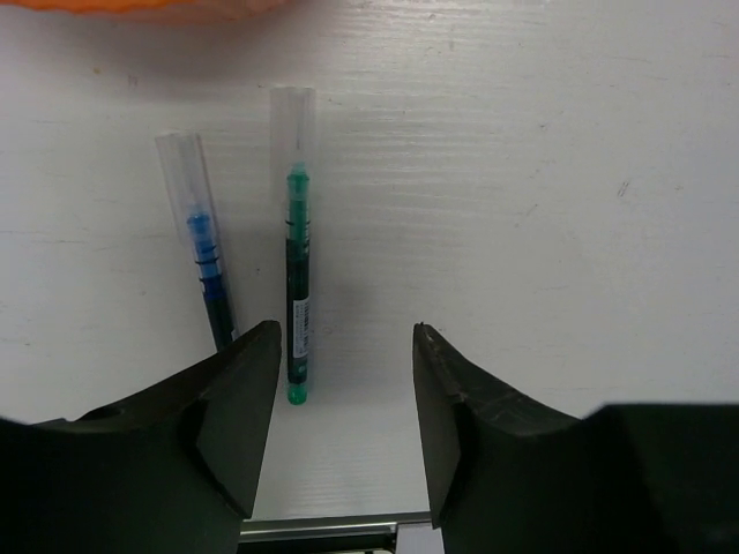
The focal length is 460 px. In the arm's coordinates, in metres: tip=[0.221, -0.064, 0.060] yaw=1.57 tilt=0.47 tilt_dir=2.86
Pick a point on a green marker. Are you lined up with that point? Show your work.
Green marker: pixel (298, 302)
Going straight down, the gripper lands at: (333, 269)
Error right in the picture ≈ -0.016 m
Error up in the picture ≈ -0.011 m
Picture right, in the arm's axes = (cos(yaw), sin(yaw)) = (cos(1.57), sin(1.57)) = (0.001, 1.000)
Picture up, in the arm's axes = (-sin(yaw), cos(yaw)) = (-1.000, 0.001)
Move = error right * picture right + error up * picture up = -0.016 * (0.001, 1.000) + (-0.011) * (-1.000, 0.001) = (0.011, -0.016) m
Goal = tip + move = (0.221, -0.064) + (0.011, -0.016) = (0.232, -0.080) m
Distance to move = sqrt(0.011^2 + (-0.016)^2) = 0.019 m
Lined up (within 0.02 m)? 0.019 < 0.02, so yes
